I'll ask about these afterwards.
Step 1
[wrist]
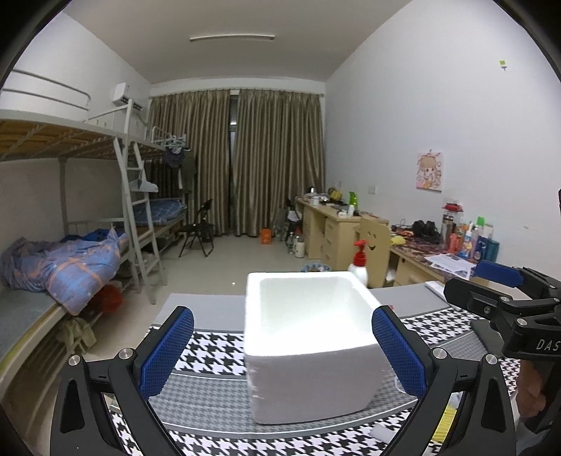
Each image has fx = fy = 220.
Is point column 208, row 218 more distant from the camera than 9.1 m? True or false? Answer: False.
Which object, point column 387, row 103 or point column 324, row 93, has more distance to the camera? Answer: Point column 324, row 93, it's more distant.
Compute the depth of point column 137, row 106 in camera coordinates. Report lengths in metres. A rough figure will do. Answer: Around 2.4 m.
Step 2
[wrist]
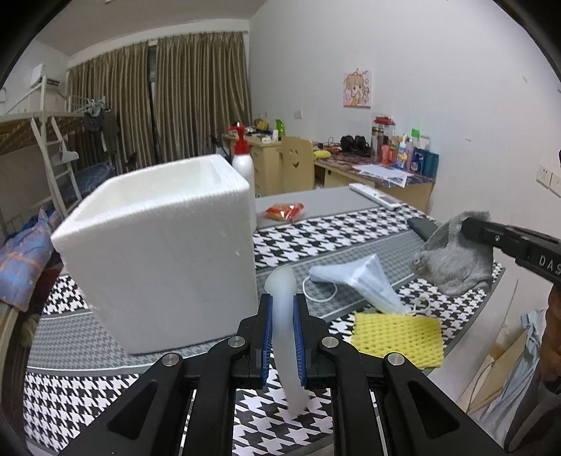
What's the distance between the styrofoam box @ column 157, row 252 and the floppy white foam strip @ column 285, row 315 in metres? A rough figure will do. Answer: Approximately 0.1 m.
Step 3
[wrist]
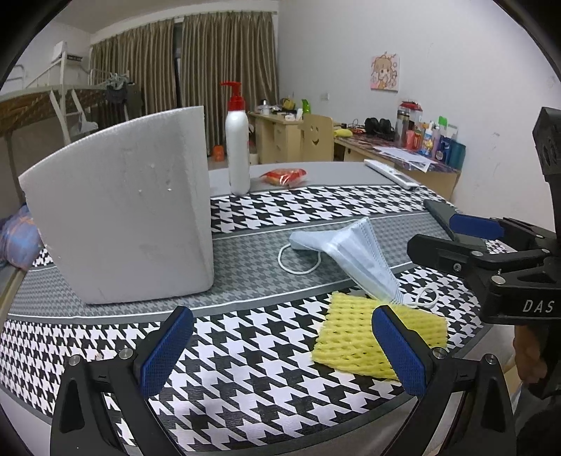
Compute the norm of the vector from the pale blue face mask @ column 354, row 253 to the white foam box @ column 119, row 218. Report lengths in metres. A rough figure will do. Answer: I get 0.2 m.
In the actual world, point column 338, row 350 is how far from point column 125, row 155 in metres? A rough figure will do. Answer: roughly 0.2 m
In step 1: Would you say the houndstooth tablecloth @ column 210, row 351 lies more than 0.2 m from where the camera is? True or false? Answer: True.
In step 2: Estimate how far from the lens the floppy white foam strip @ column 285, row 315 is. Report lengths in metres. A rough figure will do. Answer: Roughly 0.1 m.
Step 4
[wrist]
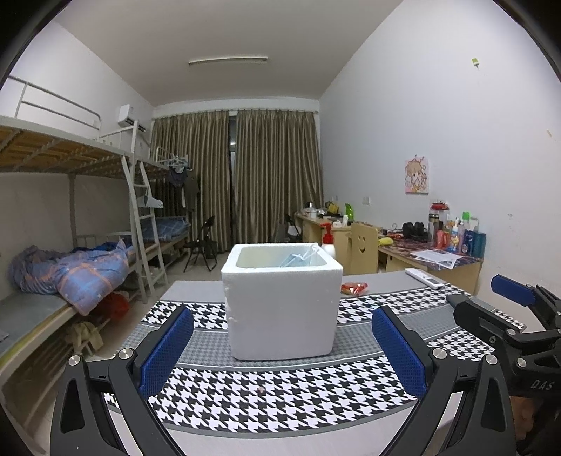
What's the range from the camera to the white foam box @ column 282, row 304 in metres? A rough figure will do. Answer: Approximately 0.3 m.
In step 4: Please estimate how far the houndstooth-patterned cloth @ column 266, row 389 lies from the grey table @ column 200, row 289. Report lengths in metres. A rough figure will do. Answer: roughly 0.4 m
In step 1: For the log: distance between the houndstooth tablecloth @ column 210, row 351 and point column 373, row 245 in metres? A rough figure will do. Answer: About 1.2 m apart.
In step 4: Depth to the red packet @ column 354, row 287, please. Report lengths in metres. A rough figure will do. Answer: Roughly 0.6 m from the viewpoint.
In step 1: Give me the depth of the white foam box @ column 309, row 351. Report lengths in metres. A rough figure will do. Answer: Depth: 0.2 m.
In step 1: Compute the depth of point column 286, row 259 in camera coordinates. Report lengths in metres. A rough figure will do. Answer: Roughly 2.9 m from the viewpoint.
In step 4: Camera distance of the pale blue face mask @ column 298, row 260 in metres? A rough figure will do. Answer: It's 0.4 m away.
